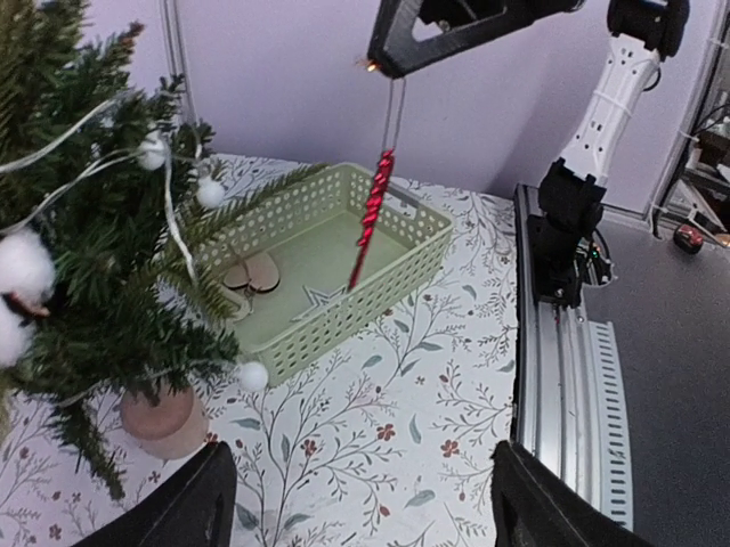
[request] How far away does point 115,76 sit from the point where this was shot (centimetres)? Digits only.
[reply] 13.9
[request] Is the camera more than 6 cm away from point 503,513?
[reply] yes
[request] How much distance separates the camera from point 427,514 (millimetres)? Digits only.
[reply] 285
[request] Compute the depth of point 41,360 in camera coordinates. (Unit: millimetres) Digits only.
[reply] 112
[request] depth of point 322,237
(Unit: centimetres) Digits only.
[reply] 56.1
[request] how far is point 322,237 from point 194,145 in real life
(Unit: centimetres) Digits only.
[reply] 37.7
